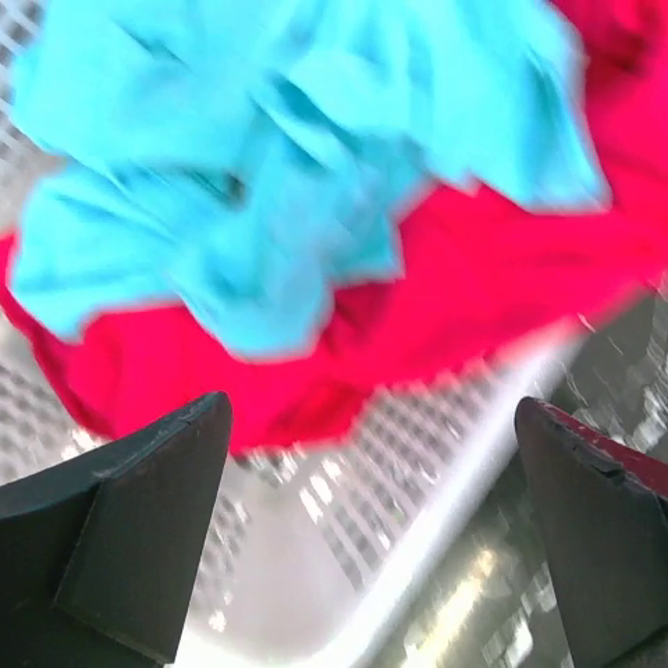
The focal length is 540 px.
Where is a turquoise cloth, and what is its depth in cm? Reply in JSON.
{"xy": [247, 145], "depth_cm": 18.2}
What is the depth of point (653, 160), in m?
0.19
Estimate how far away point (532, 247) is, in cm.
21.4
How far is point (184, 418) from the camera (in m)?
0.12
